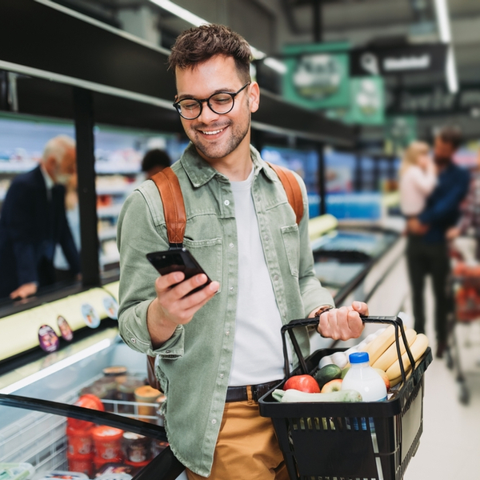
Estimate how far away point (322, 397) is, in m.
1.429
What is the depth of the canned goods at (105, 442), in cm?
195.6
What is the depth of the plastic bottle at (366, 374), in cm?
147.0
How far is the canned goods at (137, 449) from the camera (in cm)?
191.4
